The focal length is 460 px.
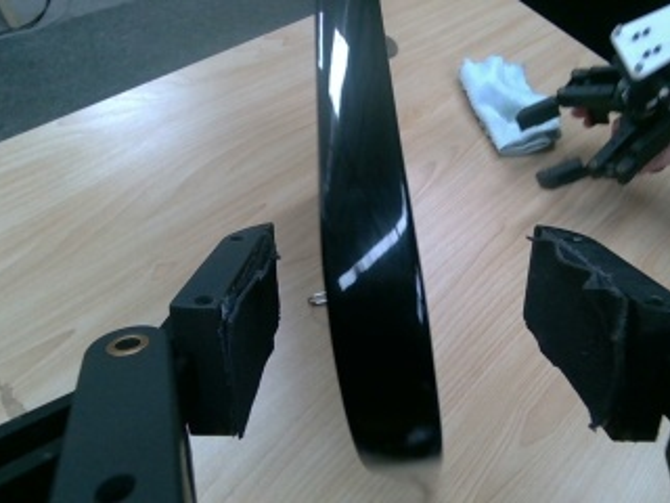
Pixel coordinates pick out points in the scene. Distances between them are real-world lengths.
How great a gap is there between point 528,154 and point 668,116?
145 mm

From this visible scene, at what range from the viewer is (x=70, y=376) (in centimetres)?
32.0

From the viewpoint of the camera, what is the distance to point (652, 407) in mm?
71

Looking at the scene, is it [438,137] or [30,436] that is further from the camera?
[438,137]

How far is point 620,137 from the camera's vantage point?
362 millimetres

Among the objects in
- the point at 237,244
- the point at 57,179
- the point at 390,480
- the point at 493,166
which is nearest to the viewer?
the point at 237,244

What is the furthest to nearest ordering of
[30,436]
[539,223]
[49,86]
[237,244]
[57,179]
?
[49,86], [539,223], [57,179], [237,244], [30,436]

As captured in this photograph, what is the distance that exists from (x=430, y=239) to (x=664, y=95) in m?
0.208

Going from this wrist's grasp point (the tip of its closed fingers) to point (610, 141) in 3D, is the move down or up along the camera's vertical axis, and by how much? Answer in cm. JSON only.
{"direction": "up", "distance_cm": 9.4}

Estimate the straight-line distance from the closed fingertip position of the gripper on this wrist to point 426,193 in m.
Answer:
0.337

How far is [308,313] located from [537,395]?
19.1cm

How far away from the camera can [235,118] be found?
1.486 ft

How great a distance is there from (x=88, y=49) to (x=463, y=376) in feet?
4.903

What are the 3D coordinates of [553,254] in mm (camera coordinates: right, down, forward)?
(45, 1, 90)

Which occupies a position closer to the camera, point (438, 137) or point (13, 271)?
point (13, 271)

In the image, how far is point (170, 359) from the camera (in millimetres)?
69

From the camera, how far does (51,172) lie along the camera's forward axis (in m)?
0.399

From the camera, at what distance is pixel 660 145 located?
1.162 feet

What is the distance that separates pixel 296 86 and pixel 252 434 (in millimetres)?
346

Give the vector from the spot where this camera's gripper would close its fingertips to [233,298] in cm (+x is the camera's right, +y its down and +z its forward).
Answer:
(-3.3, 0.6, -3.2)

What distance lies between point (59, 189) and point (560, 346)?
1.365 feet

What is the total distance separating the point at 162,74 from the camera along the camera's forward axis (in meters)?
1.368

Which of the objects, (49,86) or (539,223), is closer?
(539,223)

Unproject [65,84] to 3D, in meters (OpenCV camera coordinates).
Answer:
(-0.749, -0.465, 1.301)

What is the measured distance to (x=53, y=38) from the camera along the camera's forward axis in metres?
1.379

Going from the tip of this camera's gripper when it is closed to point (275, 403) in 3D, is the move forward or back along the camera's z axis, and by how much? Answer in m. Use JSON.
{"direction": "forward", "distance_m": 0.214}

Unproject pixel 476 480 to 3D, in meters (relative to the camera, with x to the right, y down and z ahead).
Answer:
(0.100, 0.161, 0.313)
